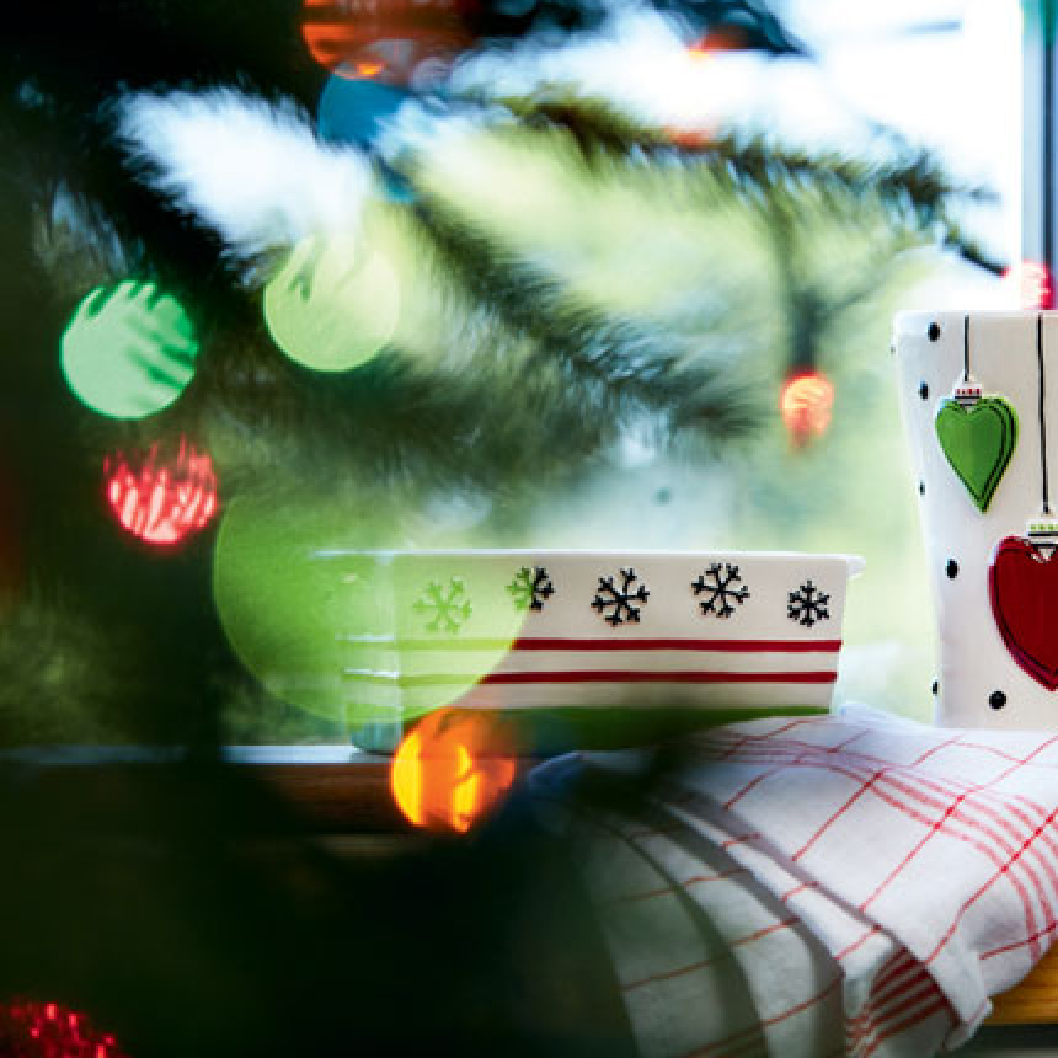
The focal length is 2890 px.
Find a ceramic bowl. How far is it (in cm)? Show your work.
Position in the image: (584, 636)
Edge pixels: (338, 640), (840, 636)
Apparent size = sqrt((840 - 338)^2 + (640 - 636)^2) = 502 px
Real size ≈ 15.6 cm
Distance = focal length * real size / apparent size = 2890 * 15.6 / 502 = 89.8 cm
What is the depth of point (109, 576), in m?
0.595
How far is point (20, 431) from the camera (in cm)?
59.3
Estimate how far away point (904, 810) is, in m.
0.867
